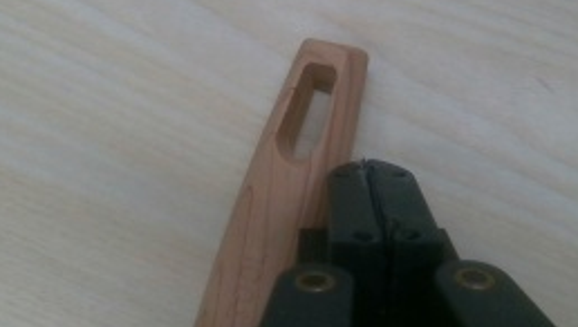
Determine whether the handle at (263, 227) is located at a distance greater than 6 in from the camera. No.
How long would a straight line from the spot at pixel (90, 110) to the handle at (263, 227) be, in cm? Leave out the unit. 6.8
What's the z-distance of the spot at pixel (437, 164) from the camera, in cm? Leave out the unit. 12.0
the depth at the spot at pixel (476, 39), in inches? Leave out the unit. 4.7
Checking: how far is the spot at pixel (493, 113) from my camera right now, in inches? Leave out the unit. 4.6
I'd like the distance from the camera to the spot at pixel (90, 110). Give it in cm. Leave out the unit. 13.4
